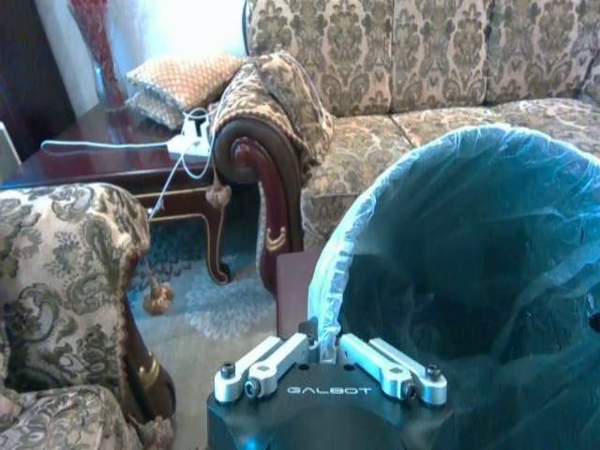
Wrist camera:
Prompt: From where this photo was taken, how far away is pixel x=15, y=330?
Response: 0.64 metres

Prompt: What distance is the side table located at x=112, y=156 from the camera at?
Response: 1.29 metres

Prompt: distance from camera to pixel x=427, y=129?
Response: 1.44 metres

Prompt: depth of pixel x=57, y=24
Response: 1.70 metres

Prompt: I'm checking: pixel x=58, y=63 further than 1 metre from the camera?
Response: yes

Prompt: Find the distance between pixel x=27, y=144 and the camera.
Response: 1.54 metres

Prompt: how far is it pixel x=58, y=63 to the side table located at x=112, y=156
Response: 0.92 metres

